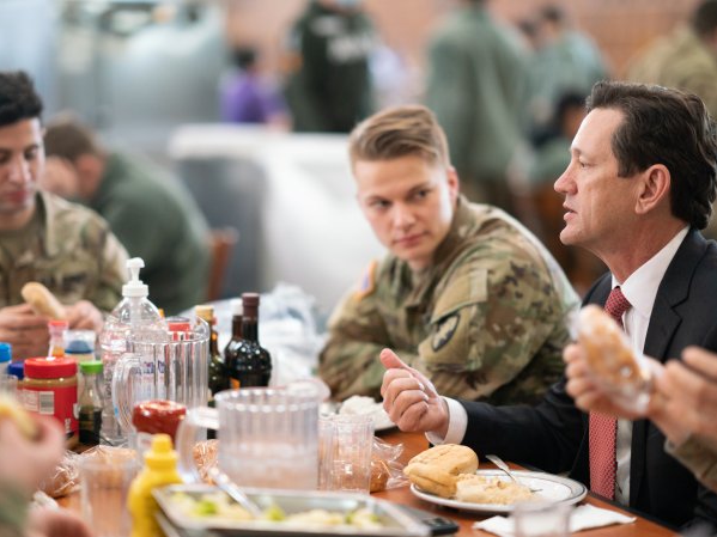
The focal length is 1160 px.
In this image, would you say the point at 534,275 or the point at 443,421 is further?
the point at 534,275

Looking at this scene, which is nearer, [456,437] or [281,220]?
[456,437]

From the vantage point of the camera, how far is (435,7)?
13466 millimetres

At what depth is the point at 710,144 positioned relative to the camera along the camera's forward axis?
230cm

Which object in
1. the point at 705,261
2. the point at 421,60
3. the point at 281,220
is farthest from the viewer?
the point at 421,60

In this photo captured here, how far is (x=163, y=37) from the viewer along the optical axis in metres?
8.27

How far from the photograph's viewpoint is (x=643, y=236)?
2314 millimetres

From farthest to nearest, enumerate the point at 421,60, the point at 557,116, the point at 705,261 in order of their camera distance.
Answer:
the point at 421,60
the point at 557,116
the point at 705,261

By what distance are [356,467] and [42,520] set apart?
63 cm

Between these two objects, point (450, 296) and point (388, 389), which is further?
point (450, 296)

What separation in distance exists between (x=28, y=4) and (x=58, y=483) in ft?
21.2

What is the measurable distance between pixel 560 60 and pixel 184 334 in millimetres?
7278

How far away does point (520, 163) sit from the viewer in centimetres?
952

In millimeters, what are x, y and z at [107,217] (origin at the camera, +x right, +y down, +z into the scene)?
(-1108, -227, 5092)

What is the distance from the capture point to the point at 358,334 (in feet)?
10.6

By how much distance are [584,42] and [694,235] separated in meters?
7.40

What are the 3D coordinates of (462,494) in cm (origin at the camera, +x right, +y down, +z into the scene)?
(18, 40, 206)

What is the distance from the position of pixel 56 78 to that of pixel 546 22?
400cm

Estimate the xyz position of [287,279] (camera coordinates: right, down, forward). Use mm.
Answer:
(-413, 63, 6773)

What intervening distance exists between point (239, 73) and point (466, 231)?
27.7ft

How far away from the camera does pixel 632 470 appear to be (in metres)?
2.24

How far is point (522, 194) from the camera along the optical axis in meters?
8.20

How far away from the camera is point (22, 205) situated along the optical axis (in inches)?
128
